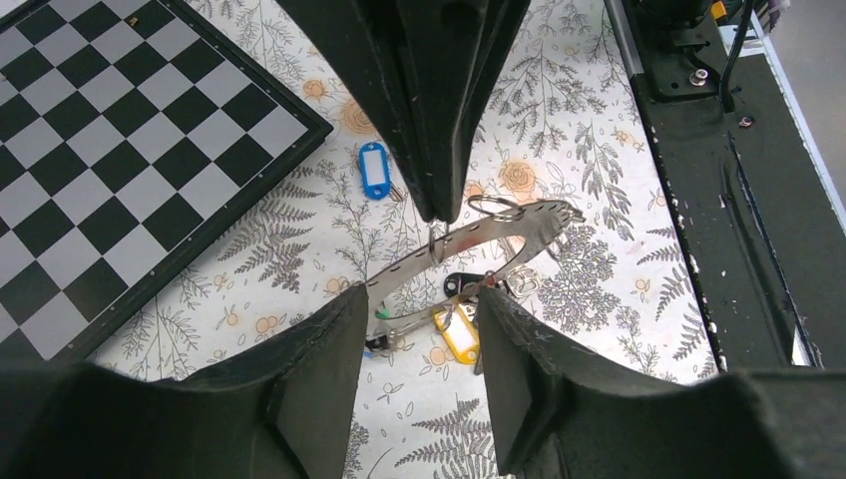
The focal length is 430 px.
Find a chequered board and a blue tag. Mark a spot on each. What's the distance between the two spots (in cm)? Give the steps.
Chequered board: pixel (145, 129), depth ≈ 35.1 cm
Blue tag: pixel (371, 154), depth ≈ 35.3 cm
Difference in the image plane ≈ 18.9 cm
Depth difference = 35.3 - 35.1 = 0.2 cm
Total distance = sqrt(difference in the image plane^2 + depth difference^2) = sqrt(18.9^2 + 0.2^2) = 18.9 cm
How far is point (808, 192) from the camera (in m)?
0.337
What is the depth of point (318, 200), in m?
0.350
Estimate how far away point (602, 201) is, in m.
0.344
